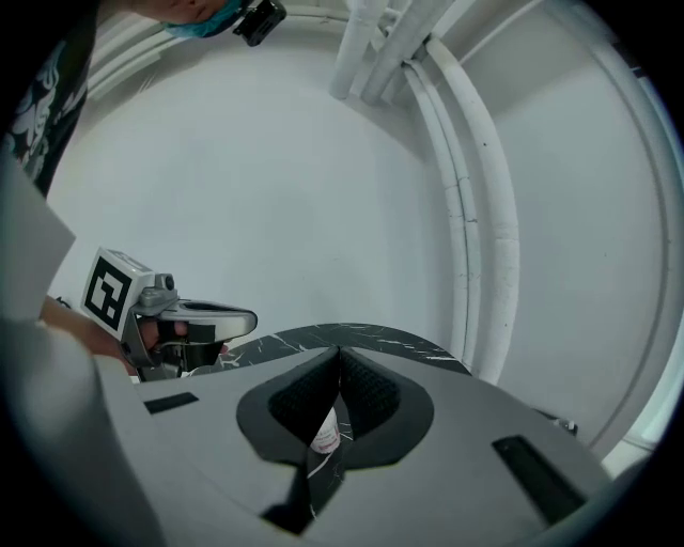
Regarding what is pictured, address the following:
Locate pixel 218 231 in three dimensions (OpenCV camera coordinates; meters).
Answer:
(-0.539, -0.170, 0.590)

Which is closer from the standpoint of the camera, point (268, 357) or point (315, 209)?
point (268, 357)

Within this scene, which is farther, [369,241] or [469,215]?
[369,241]

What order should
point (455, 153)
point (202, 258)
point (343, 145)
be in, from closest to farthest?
point (455, 153) < point (202, 258) < point (343, 145)

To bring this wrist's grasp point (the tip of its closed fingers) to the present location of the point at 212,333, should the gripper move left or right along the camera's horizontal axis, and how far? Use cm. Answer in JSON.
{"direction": "left", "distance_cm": 12.2}

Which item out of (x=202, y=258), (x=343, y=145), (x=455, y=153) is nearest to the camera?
(x=455, y=153)

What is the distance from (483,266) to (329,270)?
59.4cm

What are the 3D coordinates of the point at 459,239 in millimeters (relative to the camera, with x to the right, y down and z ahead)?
(424, -112, 508)

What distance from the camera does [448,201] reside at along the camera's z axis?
51.7 centimetres

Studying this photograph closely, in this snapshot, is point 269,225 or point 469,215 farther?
point 269,225

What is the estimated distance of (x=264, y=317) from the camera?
653 millimetres

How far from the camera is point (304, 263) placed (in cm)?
68.0

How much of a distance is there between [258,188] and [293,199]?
6.62 inches

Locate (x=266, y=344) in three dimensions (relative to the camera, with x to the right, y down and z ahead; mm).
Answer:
(-300, 293, 570)

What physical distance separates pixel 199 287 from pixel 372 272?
800 millimetres

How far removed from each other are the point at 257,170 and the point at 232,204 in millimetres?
190

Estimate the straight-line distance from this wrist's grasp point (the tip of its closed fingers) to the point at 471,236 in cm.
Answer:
59.6

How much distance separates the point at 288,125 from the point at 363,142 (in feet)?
1.302

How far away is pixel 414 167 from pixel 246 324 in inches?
40.19

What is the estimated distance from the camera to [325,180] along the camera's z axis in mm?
679

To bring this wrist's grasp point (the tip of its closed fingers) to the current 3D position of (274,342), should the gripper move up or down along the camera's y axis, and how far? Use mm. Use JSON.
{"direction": "down", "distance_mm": 234}

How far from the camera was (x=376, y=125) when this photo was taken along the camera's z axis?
0.716m

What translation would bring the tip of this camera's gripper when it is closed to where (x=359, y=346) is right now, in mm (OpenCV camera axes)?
(61, 189, 375)

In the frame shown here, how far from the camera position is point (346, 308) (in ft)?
2.394

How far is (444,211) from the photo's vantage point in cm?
71.9

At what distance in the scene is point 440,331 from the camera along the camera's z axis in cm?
83.0

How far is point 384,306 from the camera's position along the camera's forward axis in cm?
76.8
